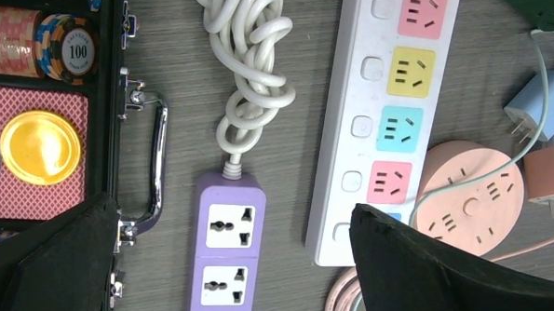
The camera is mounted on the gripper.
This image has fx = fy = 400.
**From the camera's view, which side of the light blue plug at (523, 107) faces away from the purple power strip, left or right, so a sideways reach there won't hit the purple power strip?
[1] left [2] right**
[2]

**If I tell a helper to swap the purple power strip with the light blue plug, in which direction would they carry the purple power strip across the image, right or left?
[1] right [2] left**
[1]

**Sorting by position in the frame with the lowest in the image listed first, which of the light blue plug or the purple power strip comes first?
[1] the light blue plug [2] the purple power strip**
[2]

